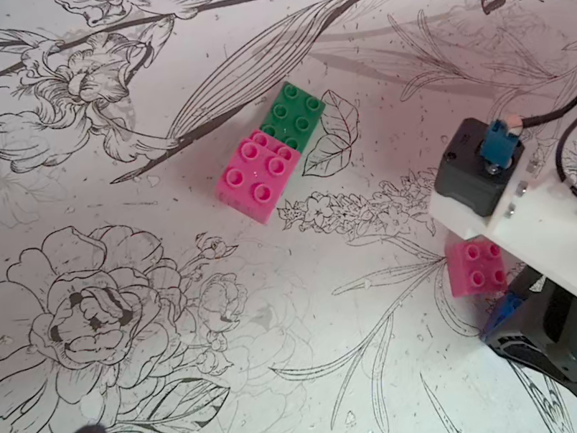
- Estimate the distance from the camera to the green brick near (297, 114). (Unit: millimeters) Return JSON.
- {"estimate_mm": 314}
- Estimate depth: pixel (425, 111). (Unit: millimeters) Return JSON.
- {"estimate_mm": 351}
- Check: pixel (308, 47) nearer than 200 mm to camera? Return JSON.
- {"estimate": false}
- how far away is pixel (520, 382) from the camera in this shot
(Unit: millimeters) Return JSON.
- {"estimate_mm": 306}
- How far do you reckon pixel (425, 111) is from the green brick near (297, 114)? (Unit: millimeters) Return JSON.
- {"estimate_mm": 105}
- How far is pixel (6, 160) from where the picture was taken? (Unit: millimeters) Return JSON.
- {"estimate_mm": 303}
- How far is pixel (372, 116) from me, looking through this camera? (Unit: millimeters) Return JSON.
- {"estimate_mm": 344}
